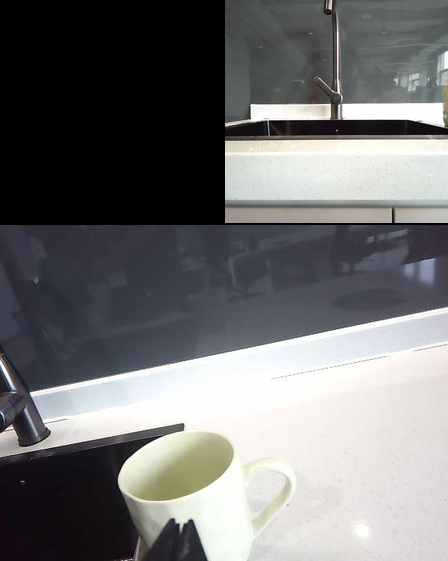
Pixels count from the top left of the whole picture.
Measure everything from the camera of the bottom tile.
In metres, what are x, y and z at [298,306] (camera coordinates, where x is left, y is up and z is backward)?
(-0.117, 0.136, -0.578)

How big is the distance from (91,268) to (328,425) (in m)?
0.408

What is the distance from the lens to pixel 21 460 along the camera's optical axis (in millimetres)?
504

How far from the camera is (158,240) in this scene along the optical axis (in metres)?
0.533

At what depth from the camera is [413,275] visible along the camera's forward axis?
1.854ft

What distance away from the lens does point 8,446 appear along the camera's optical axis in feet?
1.848

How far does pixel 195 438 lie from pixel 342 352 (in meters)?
0.370

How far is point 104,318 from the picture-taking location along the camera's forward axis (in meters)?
0.574

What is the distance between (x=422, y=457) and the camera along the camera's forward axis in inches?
13.98

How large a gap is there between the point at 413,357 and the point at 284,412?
0.772ft

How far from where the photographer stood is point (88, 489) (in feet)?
1.359

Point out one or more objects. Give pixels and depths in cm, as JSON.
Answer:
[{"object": "mug", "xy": [197, 499], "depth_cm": 23.0}]

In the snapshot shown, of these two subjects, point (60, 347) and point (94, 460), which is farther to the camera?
point (60, 347)

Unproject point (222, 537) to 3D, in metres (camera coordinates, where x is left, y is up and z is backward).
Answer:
(0.001, -0.098, -0.249)

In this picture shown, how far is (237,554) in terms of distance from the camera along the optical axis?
266 millimetres

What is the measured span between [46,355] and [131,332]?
0.147 meters

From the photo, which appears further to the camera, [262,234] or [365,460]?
[262,234]

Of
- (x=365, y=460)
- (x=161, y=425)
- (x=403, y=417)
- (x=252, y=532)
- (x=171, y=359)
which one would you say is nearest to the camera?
(x=252, y=532)
